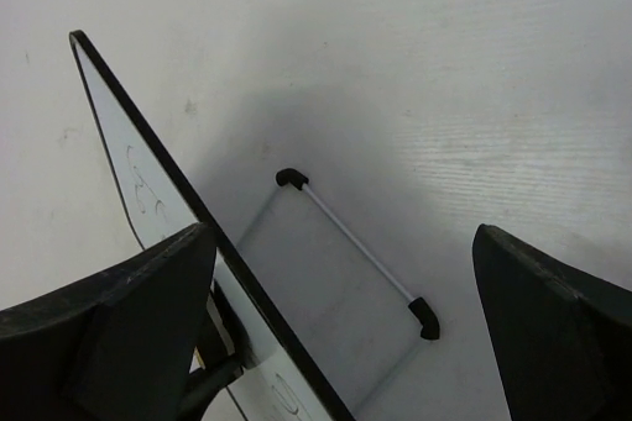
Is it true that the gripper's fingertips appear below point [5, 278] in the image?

no

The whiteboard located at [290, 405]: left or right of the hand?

left

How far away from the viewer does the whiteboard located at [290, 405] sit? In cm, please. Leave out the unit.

20.1

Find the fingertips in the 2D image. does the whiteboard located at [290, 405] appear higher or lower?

lower

